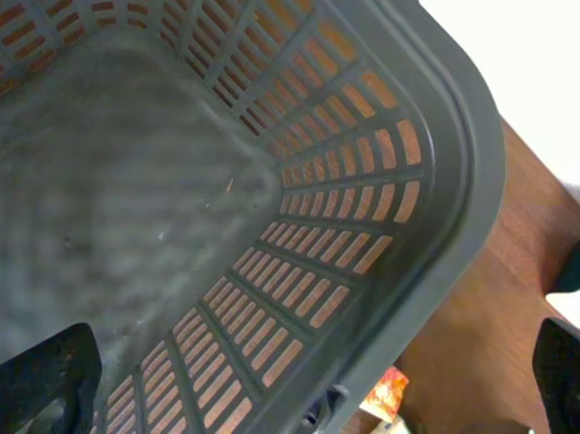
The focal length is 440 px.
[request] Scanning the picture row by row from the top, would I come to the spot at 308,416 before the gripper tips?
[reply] No
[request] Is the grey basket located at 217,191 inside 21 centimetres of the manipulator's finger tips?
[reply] No
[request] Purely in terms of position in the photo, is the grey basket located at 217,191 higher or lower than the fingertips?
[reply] Higher
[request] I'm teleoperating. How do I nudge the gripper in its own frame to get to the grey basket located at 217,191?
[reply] Left by 9.8 centimetres, down by 11.4 centimetres, forward by 30.8 centimetres
